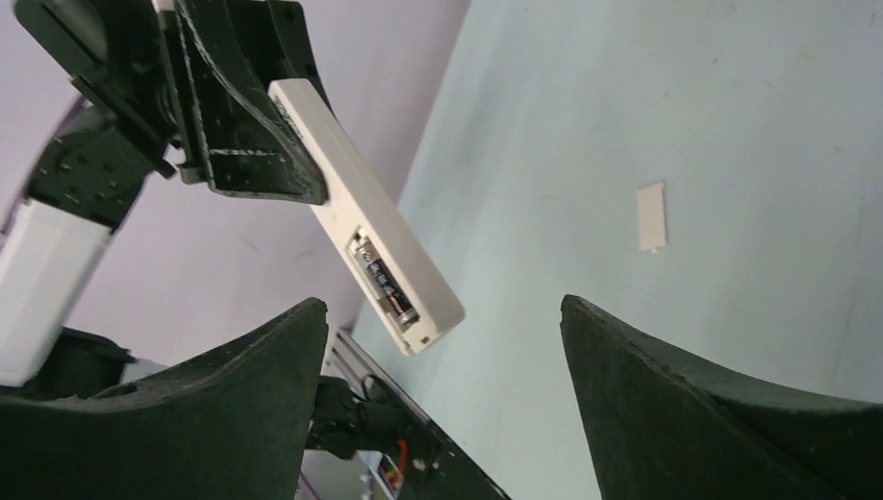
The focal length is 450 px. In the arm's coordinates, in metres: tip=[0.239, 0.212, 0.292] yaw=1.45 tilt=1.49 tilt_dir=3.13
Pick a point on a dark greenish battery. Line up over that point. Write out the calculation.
Dark greenish battery: pixel (394, 297)
Spot straight below the gripper: (779, 412)
Gap right in the picture ≈ -0.048 m
Gap up in the picture ≈ 0.024 m
Picture right, in the arm's axes = (cos(yaw), sin(yaw)) = (cos(1.45), sin(1.45)) = (0.121, 0.993)
Picture up, in the arm's axes = (-sin(yaw), cos(yaw)) = (-0.993, 0.121)
Move = gap right × picture right + gap up × picture up = -0.048 × (0.121, 0.993) + 0.024 × (-0.993, 0.121) = (-0.030, -0.045) m
Target = tip + move = (0.239, 0.212) + (-0.030, -0.045) = (0.209, 0.167) m
Length of the move = √((-0.030)² + (-0.045)²) = 0.054 m
Lined up before the move (within 0.02 m)? 0.054 ≥ 0.02, so no
